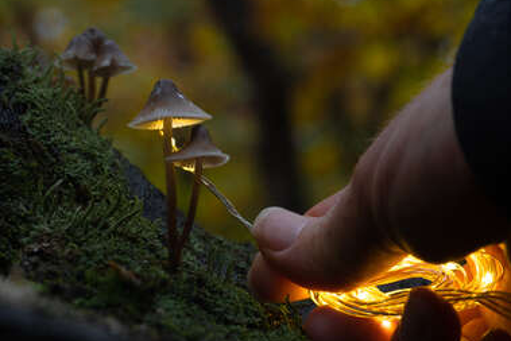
Tell me the distance between the mushroom at column 165, row 120 and the mushroom cluster at column 185, row 158.

2.3 cm

In the real world, how long is the mushroom cluster at column 185, row 158?

6.8 cm

How wide is the mushroom at column 165, row 120 where the fingers would close on it?

2.9 cm

